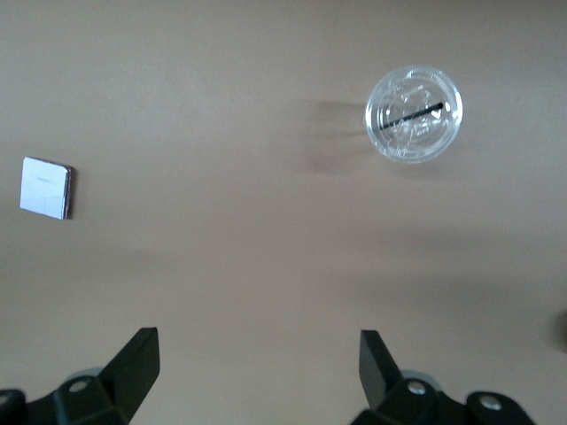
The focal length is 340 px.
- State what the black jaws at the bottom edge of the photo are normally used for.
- Gripping and picking up objects
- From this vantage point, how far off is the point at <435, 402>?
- approx. 99 millimeters
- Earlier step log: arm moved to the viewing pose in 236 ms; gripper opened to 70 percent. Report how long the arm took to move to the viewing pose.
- 236 ms
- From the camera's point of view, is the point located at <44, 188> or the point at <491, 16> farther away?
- the point located at <44, 188>
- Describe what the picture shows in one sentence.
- Two black gripper fingers reach in from the bottom edge over a plain beige-grey surface holding a clear round container with a thin dark stick-like item and a small, pale, shiny square object.
